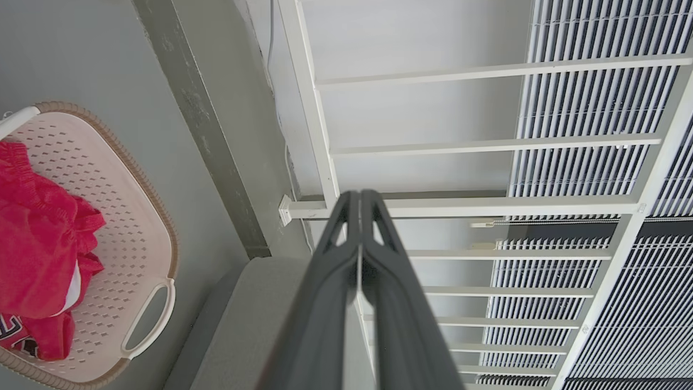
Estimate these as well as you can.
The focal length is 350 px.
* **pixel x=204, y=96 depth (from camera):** 68.2 centimeters
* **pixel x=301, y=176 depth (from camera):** 119.1 centimeters
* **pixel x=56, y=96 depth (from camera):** 44.9 centimeters
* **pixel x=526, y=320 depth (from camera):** 124.1 centimeters
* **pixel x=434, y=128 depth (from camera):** 108.2 centimeters
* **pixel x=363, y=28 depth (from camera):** 92.2 centimeters
